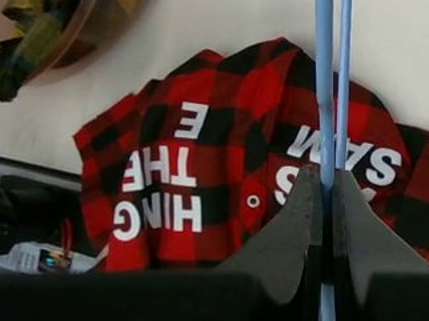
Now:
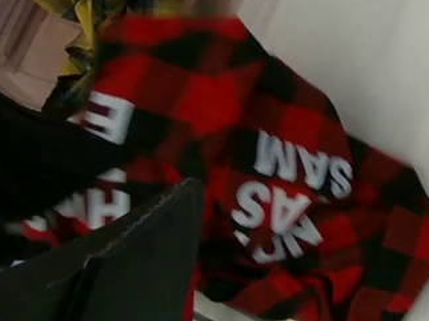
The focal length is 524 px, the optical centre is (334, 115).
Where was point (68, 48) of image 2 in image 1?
[5, 11]
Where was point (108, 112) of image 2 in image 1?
moved
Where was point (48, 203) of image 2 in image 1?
moved
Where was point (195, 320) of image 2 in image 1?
hidden
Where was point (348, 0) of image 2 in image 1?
out of view
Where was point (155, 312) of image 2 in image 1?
on the gripper
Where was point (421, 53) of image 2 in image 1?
out of view
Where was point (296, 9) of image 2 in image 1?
out of view
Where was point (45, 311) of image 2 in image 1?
on the gripper
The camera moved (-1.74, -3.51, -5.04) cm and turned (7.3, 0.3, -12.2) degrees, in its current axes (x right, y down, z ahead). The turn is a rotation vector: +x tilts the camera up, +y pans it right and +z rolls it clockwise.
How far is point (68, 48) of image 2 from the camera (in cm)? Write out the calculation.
Match in image 1: (5, 11)
Lens distortion: too large to triangulate
Depth ≈ 63.7 cm
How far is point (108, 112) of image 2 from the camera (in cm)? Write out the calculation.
Match in image 1: it moved, so can't triangulate
Depth ≈ 37.0 cm
